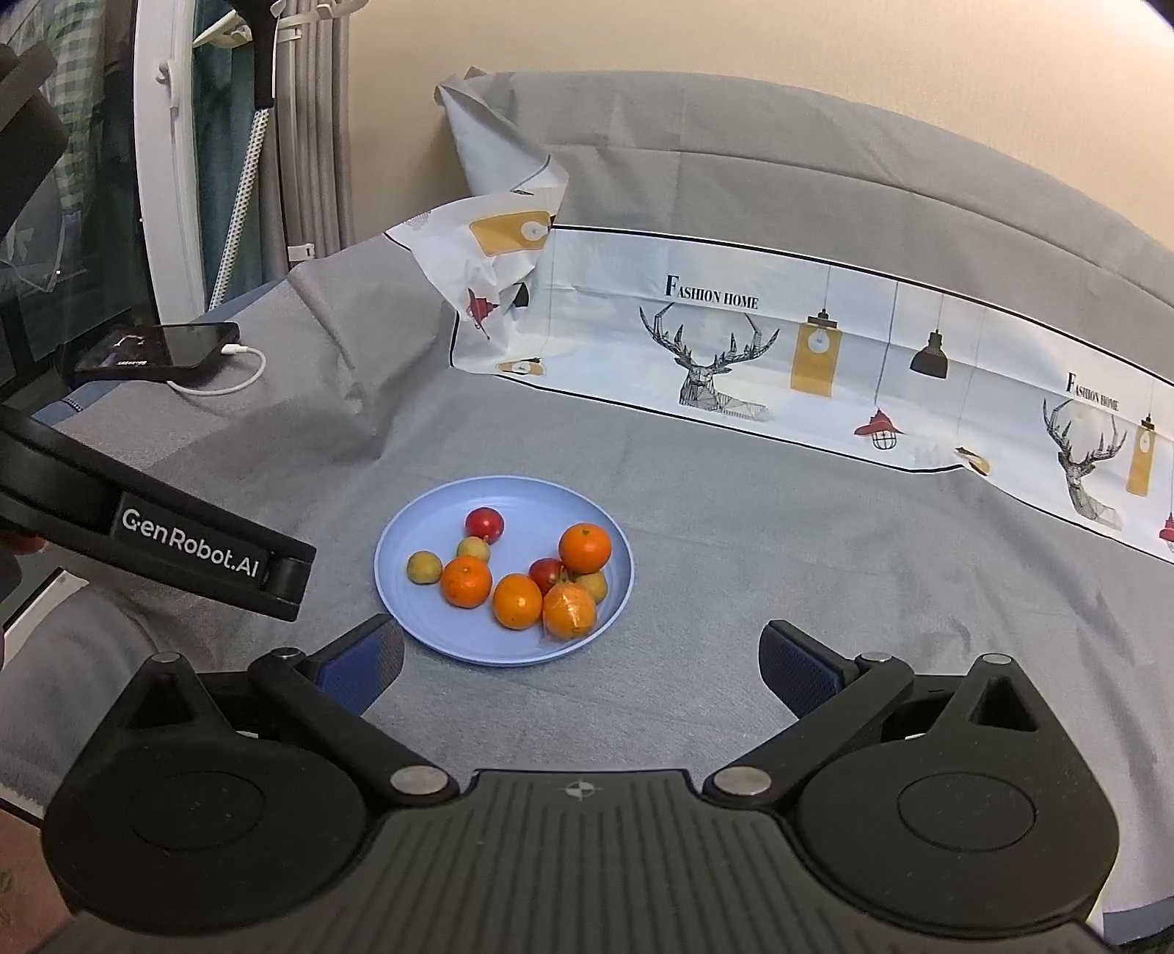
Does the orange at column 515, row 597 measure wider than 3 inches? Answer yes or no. no
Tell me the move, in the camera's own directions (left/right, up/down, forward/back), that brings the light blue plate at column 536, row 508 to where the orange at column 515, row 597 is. left by 0.2 inches / down by 2.3 inches / back by 4.1 inches
